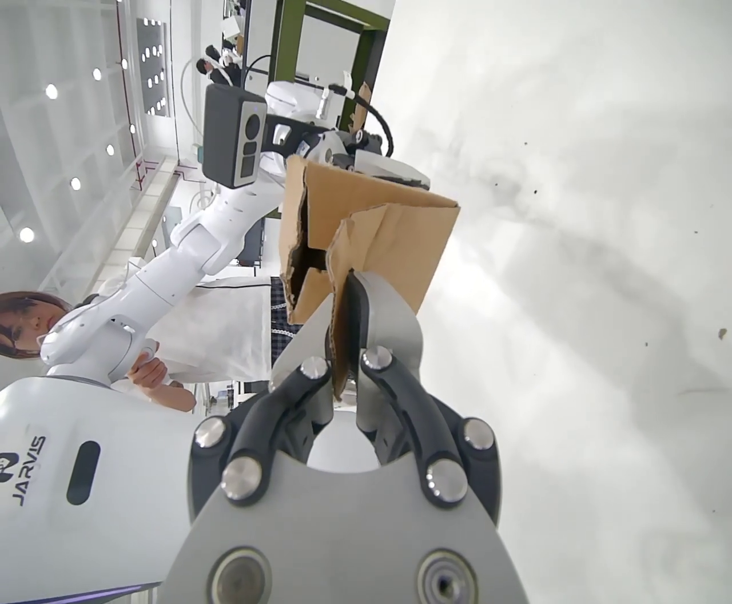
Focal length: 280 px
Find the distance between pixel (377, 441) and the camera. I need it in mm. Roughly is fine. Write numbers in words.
ninety millimetres
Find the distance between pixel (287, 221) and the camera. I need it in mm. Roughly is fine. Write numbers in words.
one hundred seventy-three millimetres
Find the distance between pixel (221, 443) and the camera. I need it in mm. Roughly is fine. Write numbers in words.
sixty-six millimetres
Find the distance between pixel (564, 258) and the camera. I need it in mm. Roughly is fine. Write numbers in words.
two hundred twenty-seven millimetres
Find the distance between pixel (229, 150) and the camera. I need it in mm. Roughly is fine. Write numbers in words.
one hundred ninety-one millimetres
